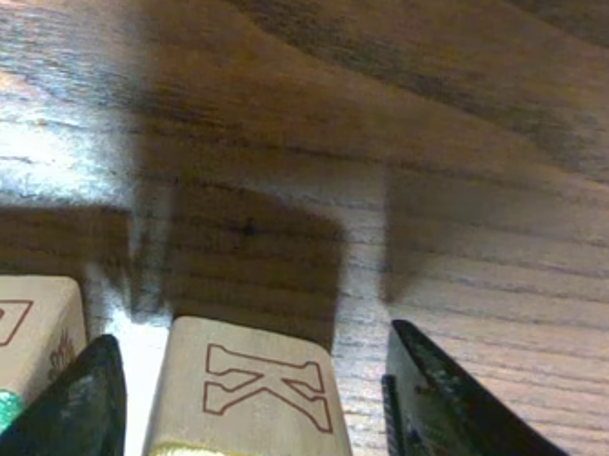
sensor-to-block at x=249, y=433 distance (inches) ... 3.1
